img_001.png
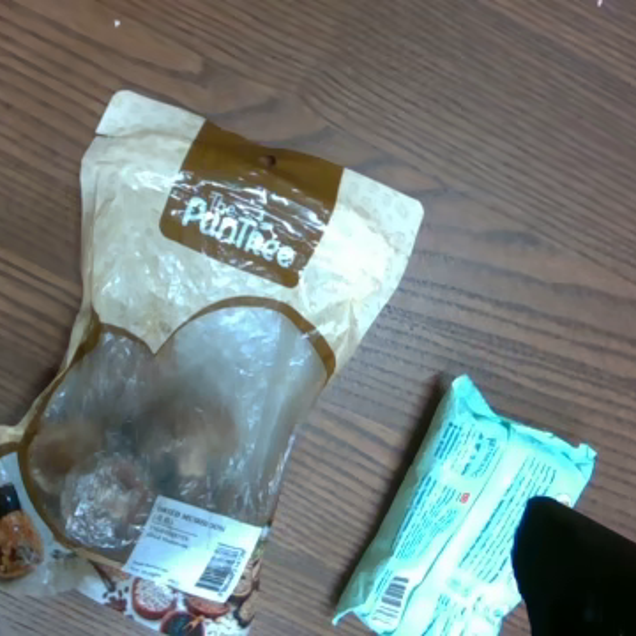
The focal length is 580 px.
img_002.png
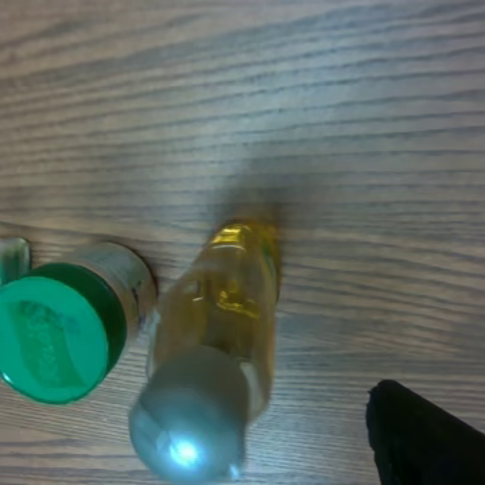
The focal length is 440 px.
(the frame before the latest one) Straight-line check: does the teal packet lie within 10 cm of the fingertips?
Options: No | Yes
No
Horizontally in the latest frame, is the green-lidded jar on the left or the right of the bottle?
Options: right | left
left
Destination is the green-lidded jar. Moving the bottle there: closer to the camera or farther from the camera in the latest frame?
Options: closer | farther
farther
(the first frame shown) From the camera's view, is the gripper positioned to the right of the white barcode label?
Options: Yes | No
Yes
